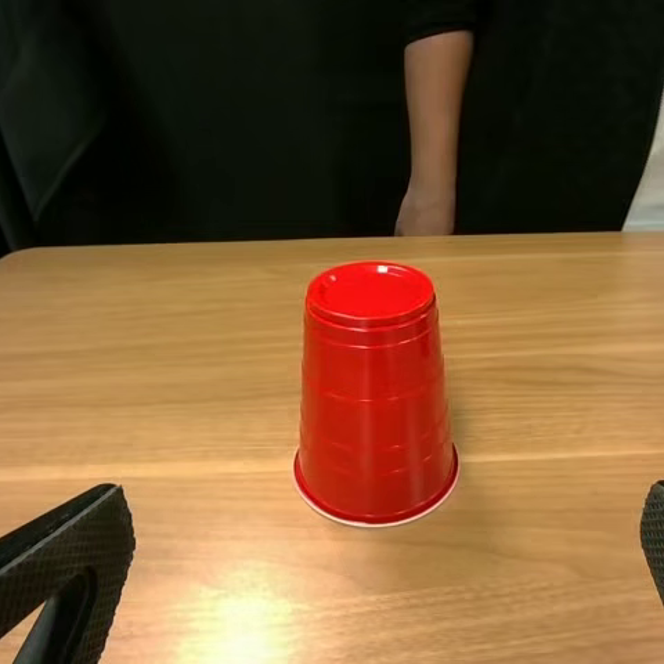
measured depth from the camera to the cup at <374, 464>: 26.5 centimeters
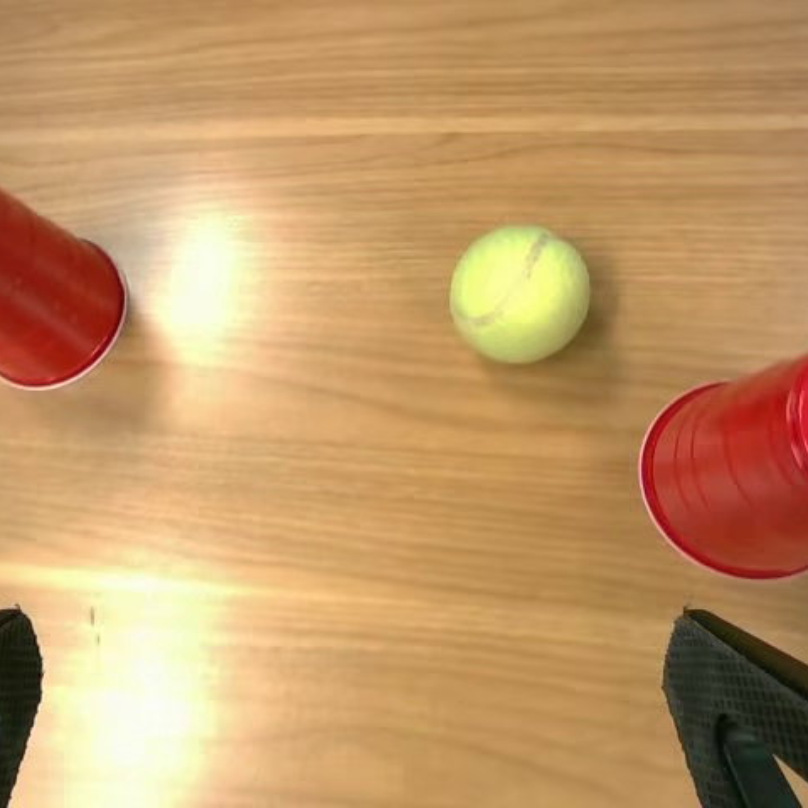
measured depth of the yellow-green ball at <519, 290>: 28.8 centimeters
